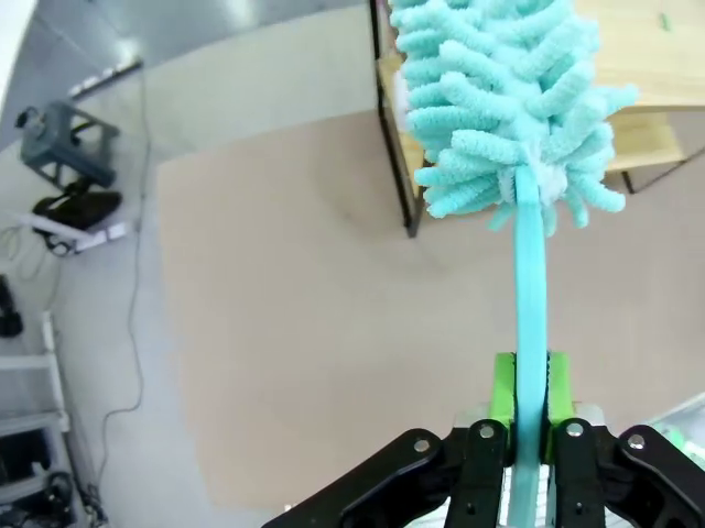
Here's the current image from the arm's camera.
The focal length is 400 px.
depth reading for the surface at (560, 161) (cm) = 12.7
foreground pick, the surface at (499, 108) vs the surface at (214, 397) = surface at (499, 108)
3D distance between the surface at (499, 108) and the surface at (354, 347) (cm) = 47.2
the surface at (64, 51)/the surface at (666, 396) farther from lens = surface at (64, 51)
